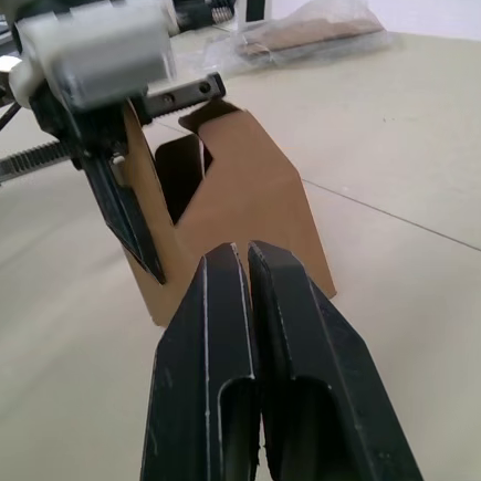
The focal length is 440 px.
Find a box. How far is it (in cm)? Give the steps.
Location: (218, 185)
Edge pixels: (145, 218), (303, 190)
Apparent size = √((303 - 145)² + (218 - 190)²) = 160 px
True size ≈ 8.0 cm
Distance from the camera = focal length × true size / apparent size = 440 × 8.0 / 160 = 22.0 cm
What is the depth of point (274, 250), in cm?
8.5
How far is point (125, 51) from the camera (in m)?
0.144
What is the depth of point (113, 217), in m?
0.205
